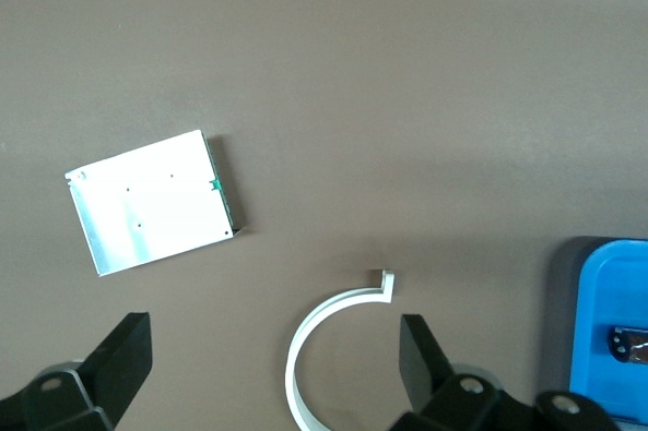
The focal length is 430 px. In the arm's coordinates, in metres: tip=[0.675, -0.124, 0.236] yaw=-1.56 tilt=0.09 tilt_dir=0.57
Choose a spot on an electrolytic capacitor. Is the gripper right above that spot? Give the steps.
Electrolytic capacitor: pixel (627, 342)
Where the gripper would land: (303, 238)
Error right in the picture ≈ 0.284 m
Error up in the picture ≈ -0.090 m
Picture right, in the arm's axes = (cos(yaw), sin(yaw)) = (cos(-1.56), sin(-1.56)) = (0.011, -1.000)
Picture up, in the arm's axes = (-sin(yaw), cos(yaw)) = (1.000, 0.011)
Move = error right × picture right + error up × picture up = 0.284 × (0.011, -1.000) + (-0.090) × (1.000, 0.011) = (-0.087, -0.285) m
New position = tip + move = (0.675, -0.124) + (-0.087, -0.285) = (0.588, -0.409) m
Distance to move = √((-0.087)² + (-0.285)²) = 0.298 m
Lined up (within 0.02 m)? 0.298 ≥ 0.02, so no
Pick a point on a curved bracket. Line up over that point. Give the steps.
Curved bracket: pixel (369, 295)
Where the gripper would land: (303, 238)
Error right in the picture ≈ 0.059 m
Error up in the picture ≈ -0.048 m
Picture right, in the arm's axes = (cos(yaw), sin(yaw)) = (cos(-1.56), sin(-1.56)) = (0.011, -1.000)
Picture up, in the arm's axes = (-sin(yaw), cos(yaw)) = (1.000, 0.011)
Move = error right × picture right + error up × picture up = 0.059 × (0.011, -1.000) + (-0.048) × (1.000, 0.011) = (-0.047, -0.060) m
New position = tip + move = (0.675, -0.124) + (-0.047, -0.060) = (0.628, -0.184) m
Distance to move = √((-0.047)² + (-0.060)²) = 0.076 m
Lined up to begin with (within 0.02 m)? 0.076 ≥ 0.02, so no
